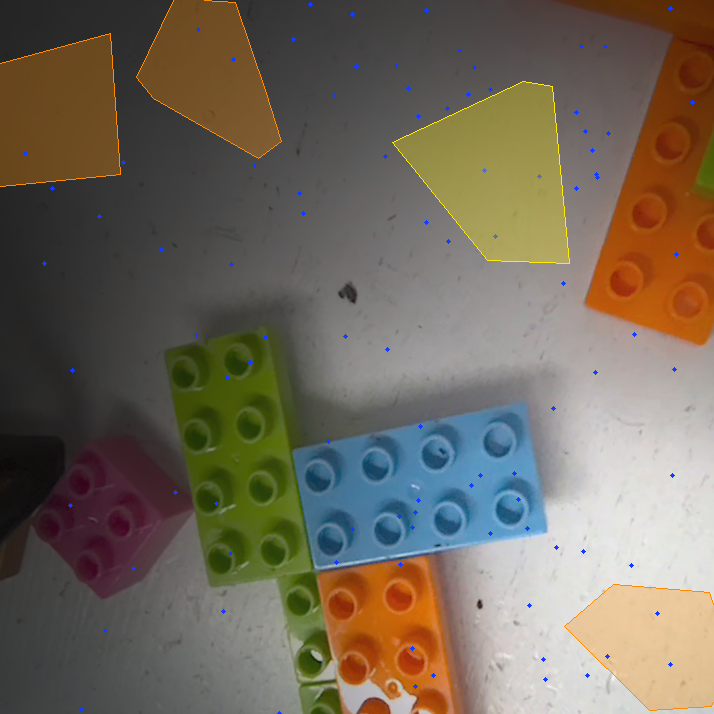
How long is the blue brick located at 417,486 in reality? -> 0.062 m.
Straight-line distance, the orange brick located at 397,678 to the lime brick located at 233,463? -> 0.069 m.
